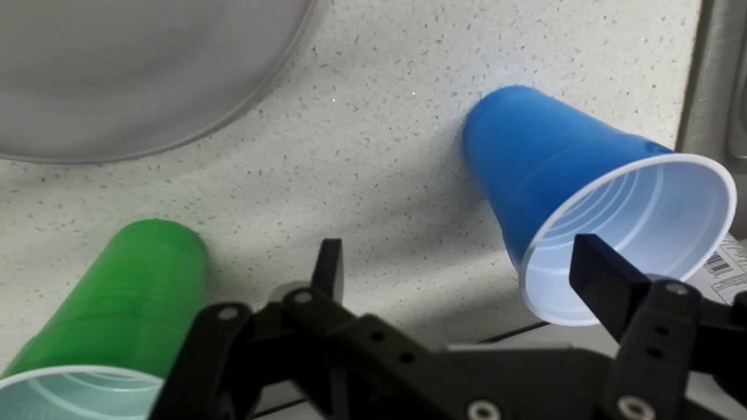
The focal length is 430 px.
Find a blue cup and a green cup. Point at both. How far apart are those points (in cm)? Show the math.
Blue cup: at (531, 157), depth ≈ 18.8 cm
Green cup: at (140, 291), depth ≈ 20.8 cm
Difference in the image plane ≈ 19.4 cm
Depth difference = 20.8 - 18.8 = 2.0 cm
Straight-line distance = √(difference in the image plane² + depth difference²) = √(19.4² + 2.0²) = 19.5 cm
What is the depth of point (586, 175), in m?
0.156
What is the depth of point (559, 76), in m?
0.257
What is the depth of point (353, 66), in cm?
23.2
